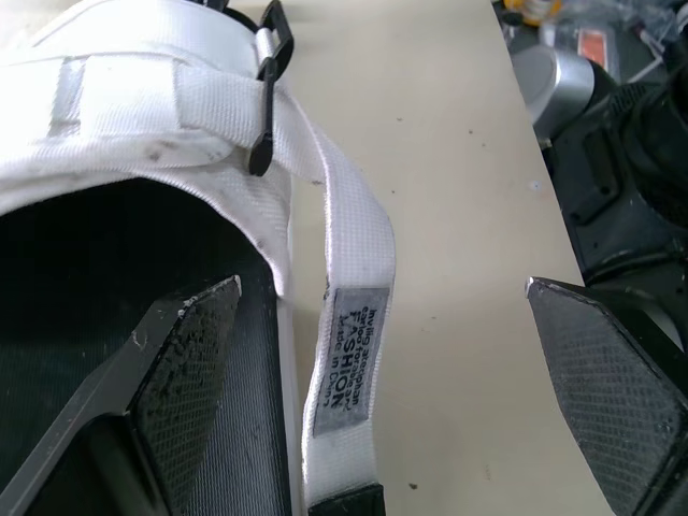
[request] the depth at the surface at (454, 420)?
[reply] It's roughly 137mm from the lens.
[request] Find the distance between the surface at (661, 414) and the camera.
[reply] That's 59mm.
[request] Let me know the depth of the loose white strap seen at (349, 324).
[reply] The depth is 94mm.
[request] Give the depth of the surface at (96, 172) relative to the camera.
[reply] Somewhere near 91mm.
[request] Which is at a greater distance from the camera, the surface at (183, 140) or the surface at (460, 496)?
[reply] My answer is the surface at (460, 496).
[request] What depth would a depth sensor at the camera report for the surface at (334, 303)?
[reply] Somewhere near 90mm.
